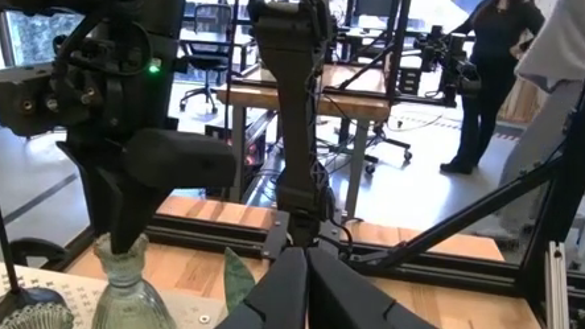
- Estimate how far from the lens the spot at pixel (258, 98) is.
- Roughly 2.067 m.
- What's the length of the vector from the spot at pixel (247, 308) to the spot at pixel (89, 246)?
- About 0.702 m, straight-line.
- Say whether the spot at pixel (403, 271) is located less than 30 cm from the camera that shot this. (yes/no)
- No.
